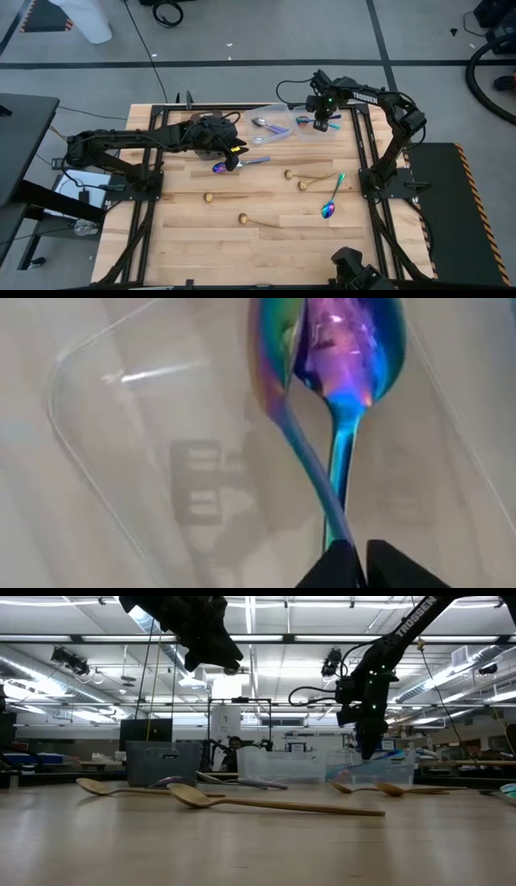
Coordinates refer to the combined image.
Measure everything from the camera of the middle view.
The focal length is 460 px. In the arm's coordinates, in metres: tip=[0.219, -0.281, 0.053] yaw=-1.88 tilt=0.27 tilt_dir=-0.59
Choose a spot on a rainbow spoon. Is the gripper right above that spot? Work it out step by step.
Rainbow spoon: at (333, 321)
Spot straight below the gripper: (341, 514)
Offset right in the picture ≈ -0.007 m
Offset up in the picture ≈ 0.055 m
Picture right, in the arm's axes = (cos(yaw), sin(yaw)) = (cos(-1.88), sin(-1.88)) = (-0.304, -0.953)
Picture up, in the arm's axes = (-sin(yaw), cos(yaw)) = (0.953, -0.304)
Move = offset right · picture right + offset up · picture up = -0.007 · (-0.304, -0.953) + 0.055 · (0.953, -0.304) = (0.055, -0.010) m
Goal = tip + move = (0.219, -0.281) + (0.055, -0.010) = (0.274, -0.291) m
Length of the move = √(0.055² + (-0.010)²) = 0.056 m
Lined up (within 0.02 m)? 0.056 ≥ 0.02, so no
